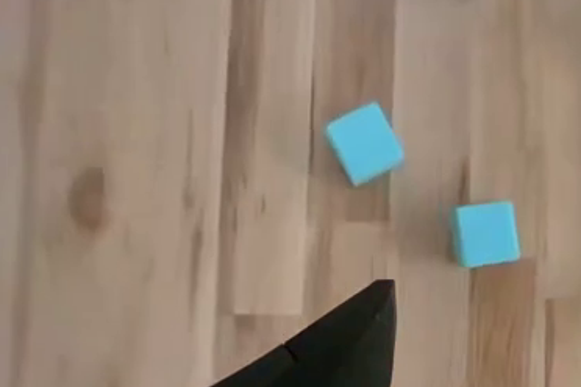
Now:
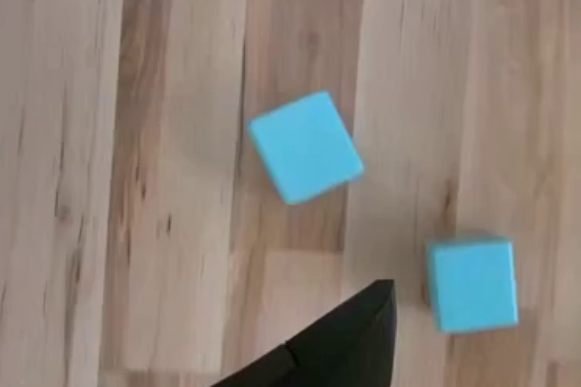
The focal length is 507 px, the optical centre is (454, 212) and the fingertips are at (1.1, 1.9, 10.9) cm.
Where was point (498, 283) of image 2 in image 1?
[504, 231]
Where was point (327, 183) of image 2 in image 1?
[380, 167]
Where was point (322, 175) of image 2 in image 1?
[376, 161]
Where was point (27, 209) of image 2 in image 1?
[163, 199]
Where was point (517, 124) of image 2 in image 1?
[511, 122]
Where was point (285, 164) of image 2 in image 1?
[352, 153]
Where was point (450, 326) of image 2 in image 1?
[472, 264]
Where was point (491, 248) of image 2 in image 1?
[497, 208]
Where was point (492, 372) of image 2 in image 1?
[504, 306]
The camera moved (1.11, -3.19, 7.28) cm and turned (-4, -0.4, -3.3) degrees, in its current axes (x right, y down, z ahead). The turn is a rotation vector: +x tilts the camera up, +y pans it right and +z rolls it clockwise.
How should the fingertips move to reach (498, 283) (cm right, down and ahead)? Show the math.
Match in image 1: (504, 231)
Lens distortion: small
Corrected for the turn = (504, 231) rotated by (4, 0.4, 3.3) degrees = (507, 199)
Parallax in y = 199 − 283 = -84 px
Pixels from centre = 199 − 212 = -13 px
Depth = (focal length × move down − pixels from centre × move ahead) / parallax = (507 × (-3.19) − (-13) × 7.28) / (-84) = (-1617.33 − (-94.64)) / (-84) = -1522.69 / (-84) = 18.1 cm
Right of the camera = (x − centre x) × depth / focal length = (498 − 454) × 18.1 / 507 = 1.6 cm
Down from the camera = (y − centre y) × depth / focal length = (283 − 212) × 18.1 / 507 = 2.5 cm
From the fingertips = (right, down, depth) − fingertips = (1.6, 2.5, 18.1) − (1.1, 1.9, 10.9) = (0.5, 0.6, 7.2) cm
Is that point where the fingertips would close? no
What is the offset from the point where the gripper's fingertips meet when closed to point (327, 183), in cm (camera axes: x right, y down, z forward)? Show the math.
Match in image 1: (380, 167)
Lens distortion: small
Corrected for the turn = (380, 167) rotated by (4, 0.4, 3.3) degrees = (387, 127)
Parallax in x = 387 − 327 = 60 px
Pixels from centre = 387 − 454 = -67 px
Depth = (focal length × move right − pixels from centre × move ahead) / parallax = (507 × 1.11 − (-67) × 7.28) / 60 = (562.77 − (-487.76)) / 60 = 1050.53 / 60 = 17.5 cm
Right of the camera = (x − centre x) × depth / focal length = (327 − 454) × 17.5 / 507 = -4.4 cm
Down from the camera = (y − centre y) × depth / focal length = (183 − 212) × 17.5 / 507 = -1.0 cm
From the fingertips = (right, down, depth) − fingertips = (-4.4, -1.0, 17.5) − (1.1, 1.9, 10.9) = (-5.5, -2.9, 6.6) cm
Is that point where the fingertips would close? no
